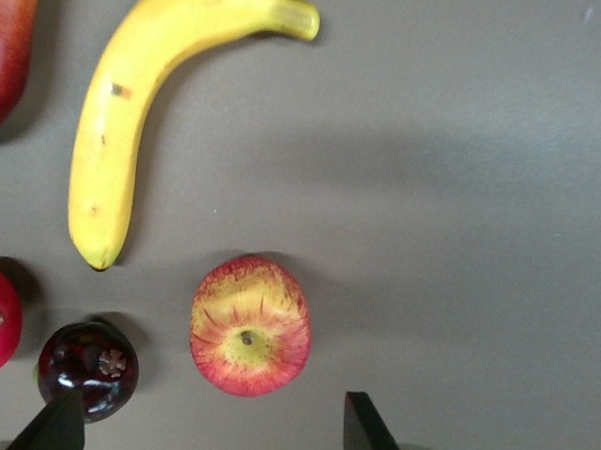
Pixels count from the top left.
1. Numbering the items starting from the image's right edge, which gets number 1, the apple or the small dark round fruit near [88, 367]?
The apple.
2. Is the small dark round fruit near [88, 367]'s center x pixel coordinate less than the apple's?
Yes.
